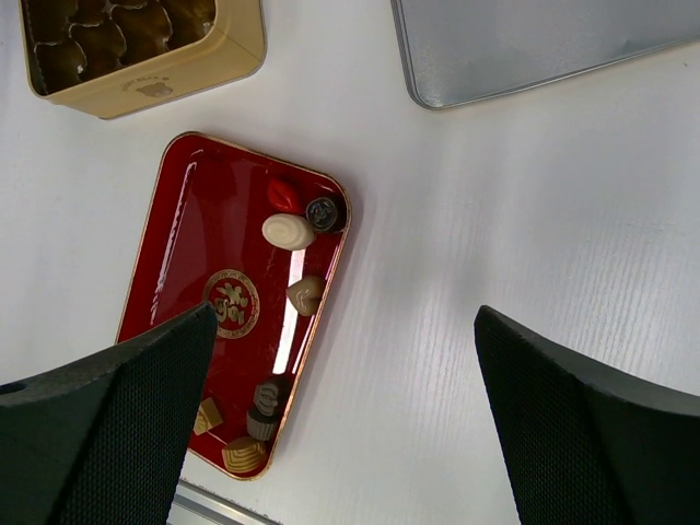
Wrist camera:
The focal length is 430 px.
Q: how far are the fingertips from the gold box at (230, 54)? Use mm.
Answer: 225
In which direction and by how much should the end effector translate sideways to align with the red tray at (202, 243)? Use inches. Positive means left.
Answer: 4.6
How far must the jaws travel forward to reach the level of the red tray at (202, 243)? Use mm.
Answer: 150
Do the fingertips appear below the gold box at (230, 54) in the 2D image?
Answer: yes
